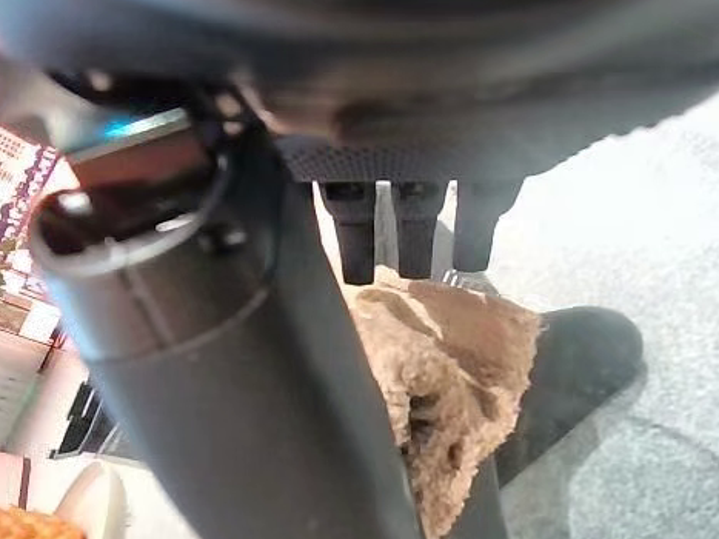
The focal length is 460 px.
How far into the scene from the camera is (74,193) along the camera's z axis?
63 millimetres

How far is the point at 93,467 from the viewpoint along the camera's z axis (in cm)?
40.0

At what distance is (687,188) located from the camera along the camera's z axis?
515 mm

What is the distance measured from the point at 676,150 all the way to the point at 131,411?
0.656m

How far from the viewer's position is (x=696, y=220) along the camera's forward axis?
48.7 centimetres

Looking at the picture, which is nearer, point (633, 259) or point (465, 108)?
point (465, 108)

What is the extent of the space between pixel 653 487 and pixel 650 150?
40.2 centimetres

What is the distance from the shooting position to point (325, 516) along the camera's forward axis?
78 millimetres

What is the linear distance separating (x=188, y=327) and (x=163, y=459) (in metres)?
0.025

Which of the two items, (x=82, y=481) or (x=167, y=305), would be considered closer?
(x=167, y=305)

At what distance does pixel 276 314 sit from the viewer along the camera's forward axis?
6.1cm

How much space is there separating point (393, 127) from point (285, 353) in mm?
33

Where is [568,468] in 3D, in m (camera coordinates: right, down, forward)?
(0.215, 0.204, 0.453)

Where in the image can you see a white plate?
(90, 533)

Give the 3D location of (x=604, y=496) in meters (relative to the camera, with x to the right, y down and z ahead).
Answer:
(0.233, 0.216, 0.418)

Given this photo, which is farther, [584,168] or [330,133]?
[584,168]

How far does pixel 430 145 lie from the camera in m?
0.067

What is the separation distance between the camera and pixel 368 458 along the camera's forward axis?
80mm
